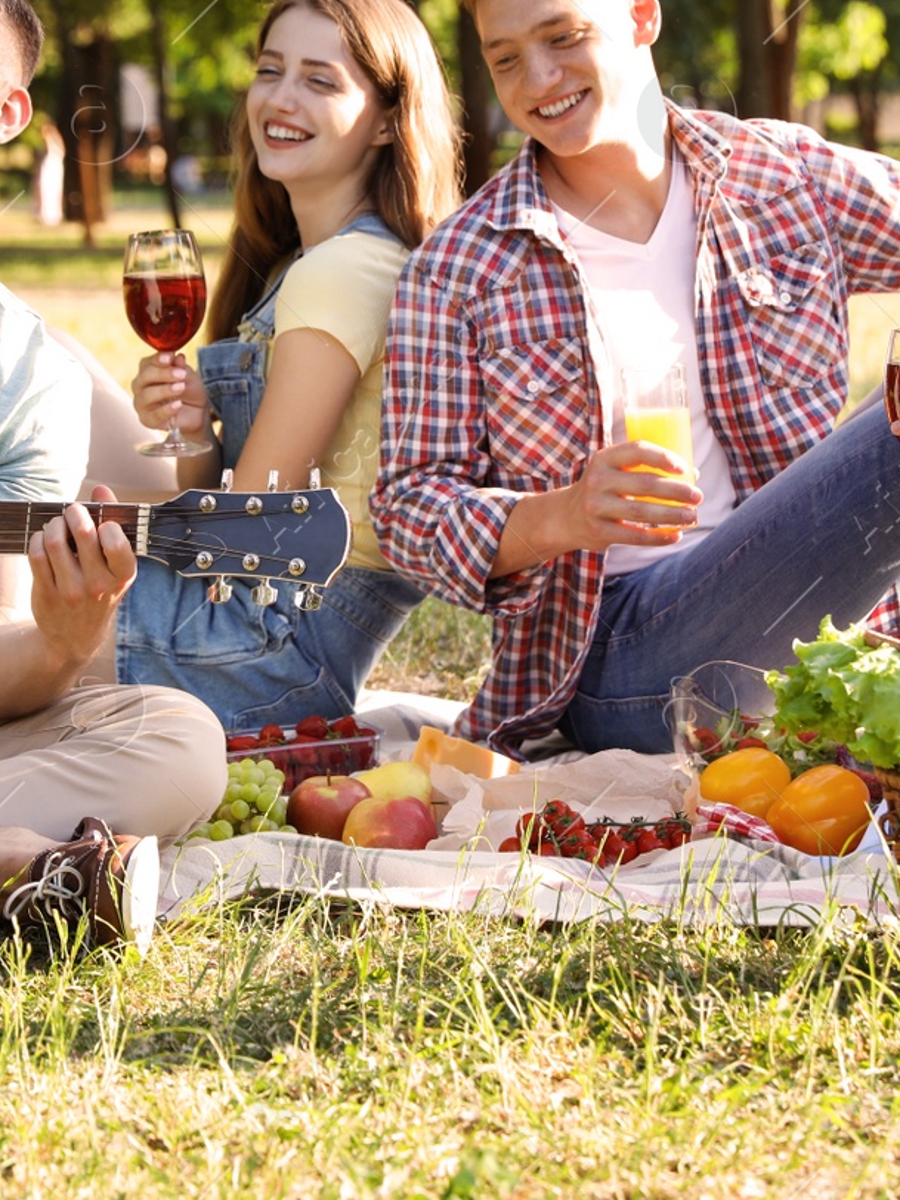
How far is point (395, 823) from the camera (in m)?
3.75
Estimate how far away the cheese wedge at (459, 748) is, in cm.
419.9
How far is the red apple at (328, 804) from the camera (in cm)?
395.3
